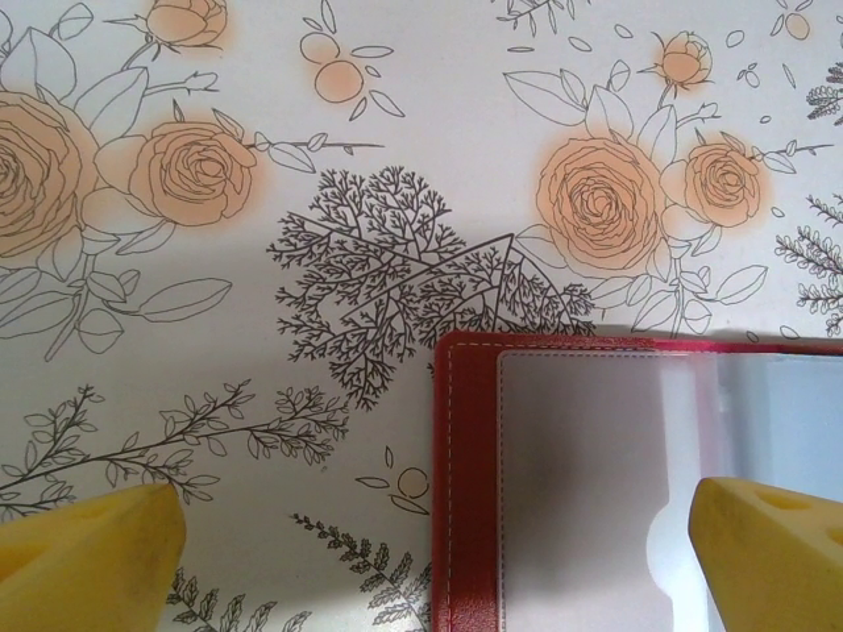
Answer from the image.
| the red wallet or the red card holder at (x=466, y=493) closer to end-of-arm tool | The red card holder. |
